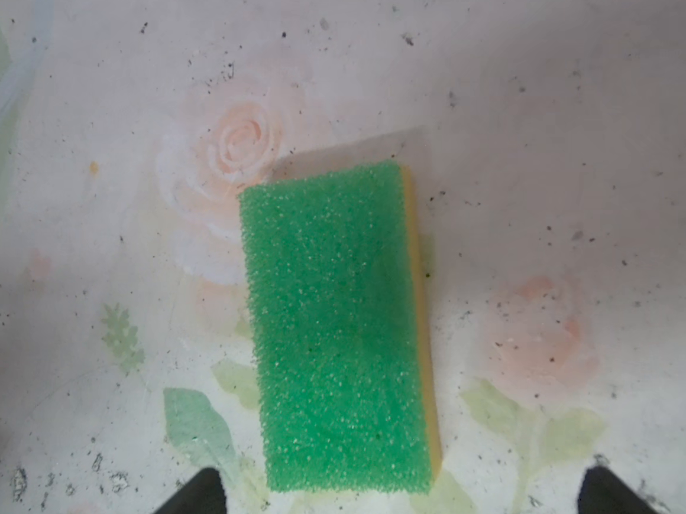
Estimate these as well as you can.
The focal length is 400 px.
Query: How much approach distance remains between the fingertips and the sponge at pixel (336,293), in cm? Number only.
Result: 6.9
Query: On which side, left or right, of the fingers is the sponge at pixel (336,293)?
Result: left
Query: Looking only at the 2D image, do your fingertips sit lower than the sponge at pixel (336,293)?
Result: yes
